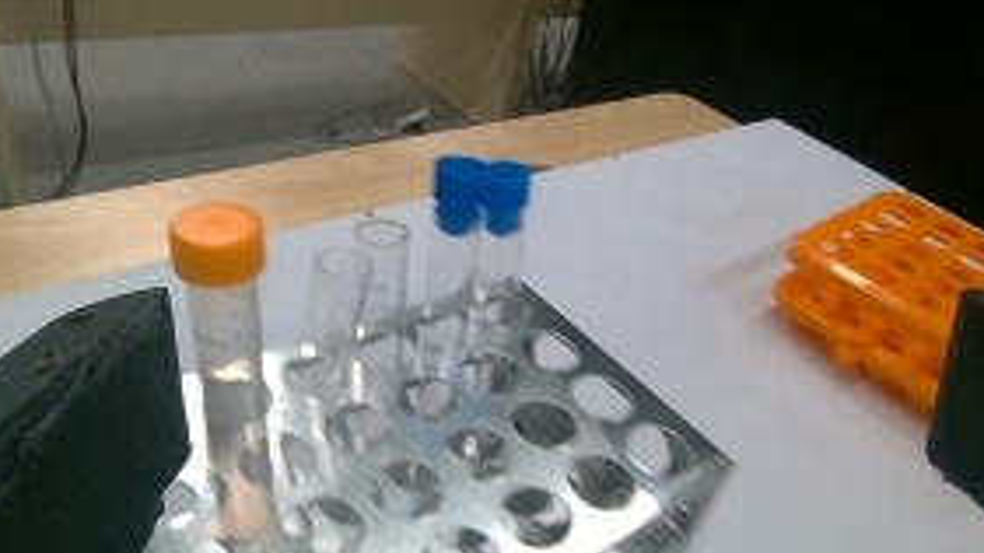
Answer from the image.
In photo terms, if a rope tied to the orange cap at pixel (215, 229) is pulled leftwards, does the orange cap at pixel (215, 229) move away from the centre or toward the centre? Away from the centre
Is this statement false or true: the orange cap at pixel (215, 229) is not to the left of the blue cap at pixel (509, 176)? False
